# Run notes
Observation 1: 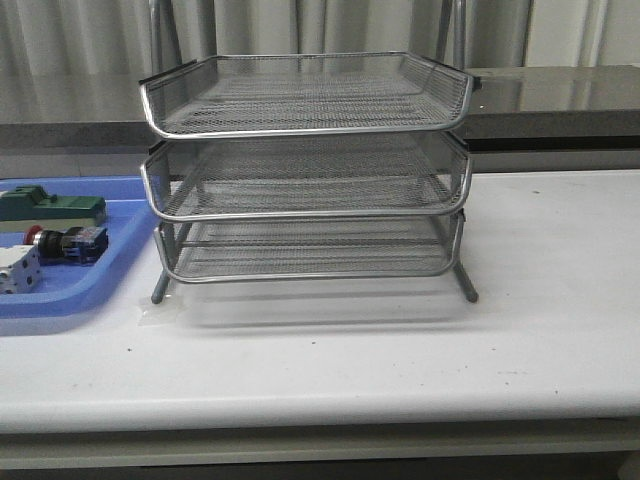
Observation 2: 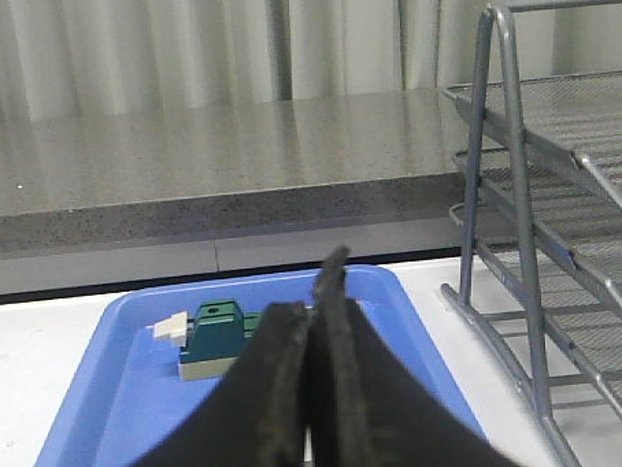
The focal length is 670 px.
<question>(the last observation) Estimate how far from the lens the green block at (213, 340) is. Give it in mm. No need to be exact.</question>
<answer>523 millimeters</answer>
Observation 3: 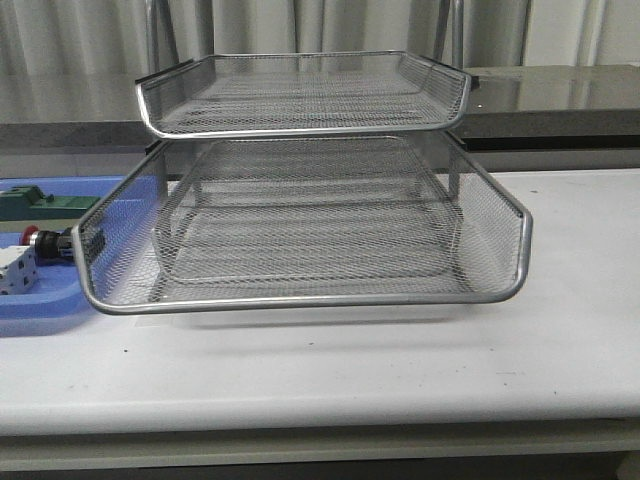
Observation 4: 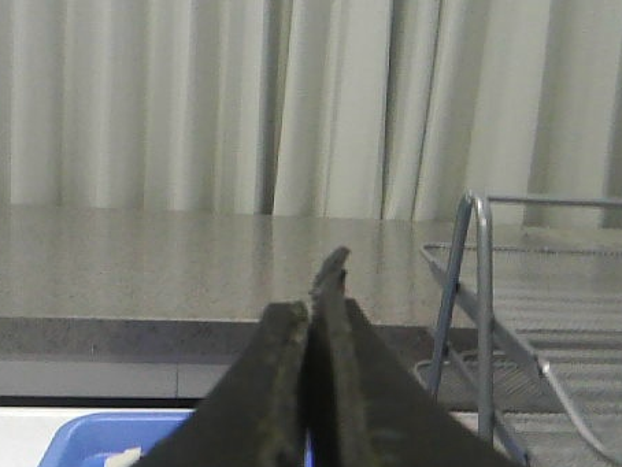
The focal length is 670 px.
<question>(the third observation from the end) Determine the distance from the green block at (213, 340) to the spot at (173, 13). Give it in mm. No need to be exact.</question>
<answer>832 millimeters</answer>
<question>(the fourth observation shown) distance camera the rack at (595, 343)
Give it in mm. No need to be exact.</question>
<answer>585 millimeters</answer>
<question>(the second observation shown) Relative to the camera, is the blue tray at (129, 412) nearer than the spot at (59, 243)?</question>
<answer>Yes</answer>
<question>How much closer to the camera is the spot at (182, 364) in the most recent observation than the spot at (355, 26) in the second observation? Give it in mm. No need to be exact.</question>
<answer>486 millimeters</answer>
